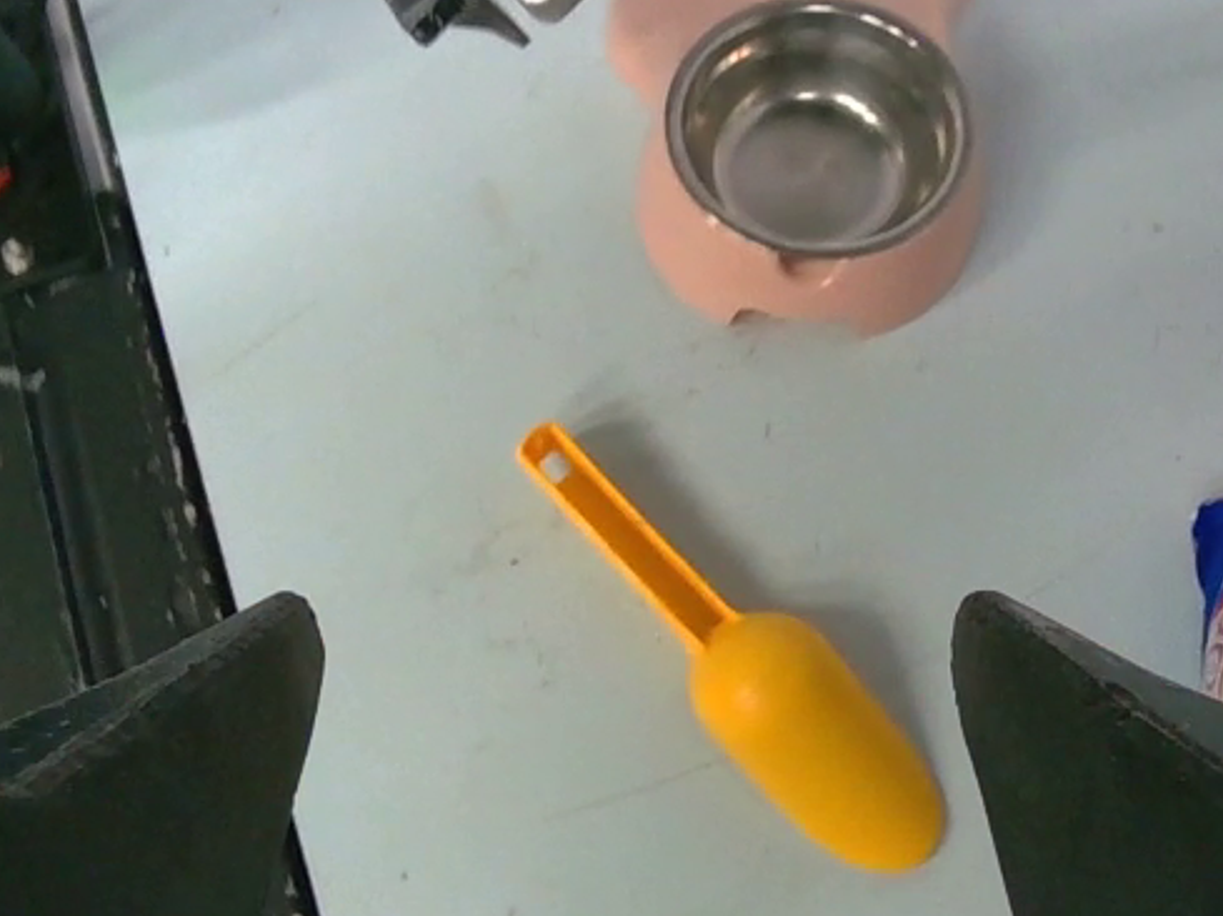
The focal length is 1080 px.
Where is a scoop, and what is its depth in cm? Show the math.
Pixel: (791, 714)
Opposite edges: (550, 424), (915, 865)
Span in the image = √((915 - 550)² + (865 - 424)²) = 572 px
True span ≈ 22.9 cm
Distance = focal length × true span / span in the image = 1080 × 22.9 / 572 = 43.2 cm
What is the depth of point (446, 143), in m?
0.527
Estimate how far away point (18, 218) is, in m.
0.511
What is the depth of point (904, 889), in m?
0.421
